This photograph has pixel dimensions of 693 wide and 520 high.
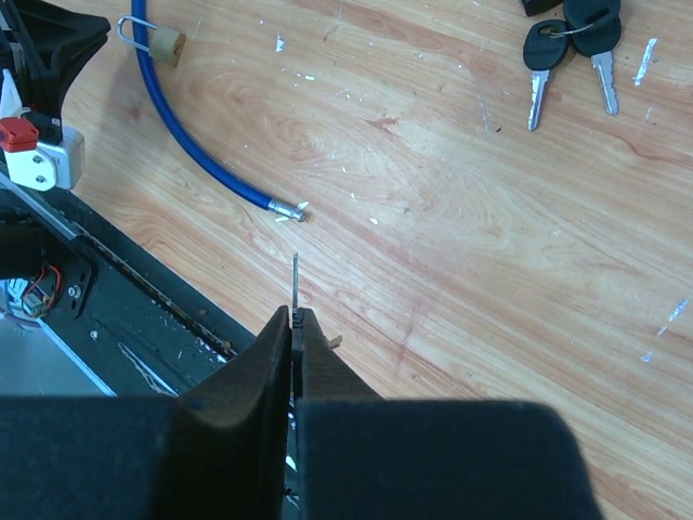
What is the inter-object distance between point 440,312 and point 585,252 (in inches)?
3.86

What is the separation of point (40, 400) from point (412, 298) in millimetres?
315

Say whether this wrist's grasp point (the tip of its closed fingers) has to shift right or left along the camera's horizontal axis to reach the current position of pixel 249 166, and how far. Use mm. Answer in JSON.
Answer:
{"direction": "left", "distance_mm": 67}

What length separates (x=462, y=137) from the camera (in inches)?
12.58

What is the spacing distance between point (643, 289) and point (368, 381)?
189 millimetres

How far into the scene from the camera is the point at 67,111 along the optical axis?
0.491 metres

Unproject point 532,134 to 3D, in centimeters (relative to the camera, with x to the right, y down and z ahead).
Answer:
(11.7, -7.9, 30.2)

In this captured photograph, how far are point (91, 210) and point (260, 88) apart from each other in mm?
249

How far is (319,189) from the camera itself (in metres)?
0.367

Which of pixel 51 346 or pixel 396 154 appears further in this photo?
pixel 51 346

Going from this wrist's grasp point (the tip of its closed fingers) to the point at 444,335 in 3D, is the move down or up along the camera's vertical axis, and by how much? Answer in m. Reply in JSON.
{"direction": "down", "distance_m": 0.034}

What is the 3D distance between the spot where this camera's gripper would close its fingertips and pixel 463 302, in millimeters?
201

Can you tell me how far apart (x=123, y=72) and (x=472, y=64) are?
0.342m

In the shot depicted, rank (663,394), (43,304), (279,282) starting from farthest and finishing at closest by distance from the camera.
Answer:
1. (43,304)
2. (279,282)
3. (663,394)

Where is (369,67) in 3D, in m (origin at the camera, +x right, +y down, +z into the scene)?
(0.017, -0.142, 0.344)

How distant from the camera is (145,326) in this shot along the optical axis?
1.494ft

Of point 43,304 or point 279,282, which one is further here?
point 43,304

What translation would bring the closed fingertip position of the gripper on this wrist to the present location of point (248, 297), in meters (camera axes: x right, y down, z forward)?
(-0.069, 0.014, 0.252)

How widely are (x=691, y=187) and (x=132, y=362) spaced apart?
475 mm

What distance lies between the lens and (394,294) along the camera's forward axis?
34.6 centimetres

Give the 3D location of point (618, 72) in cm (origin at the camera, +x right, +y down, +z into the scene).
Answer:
(15.9, -11.0, 28.1)

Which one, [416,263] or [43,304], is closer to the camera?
[416,263]

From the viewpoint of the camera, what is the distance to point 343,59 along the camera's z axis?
1.155 ft

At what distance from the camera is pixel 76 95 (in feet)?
1.588

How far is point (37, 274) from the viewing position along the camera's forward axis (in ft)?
1.633

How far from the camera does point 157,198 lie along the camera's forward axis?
0.440 meters

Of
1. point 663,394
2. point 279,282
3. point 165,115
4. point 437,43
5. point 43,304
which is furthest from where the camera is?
point 43,304
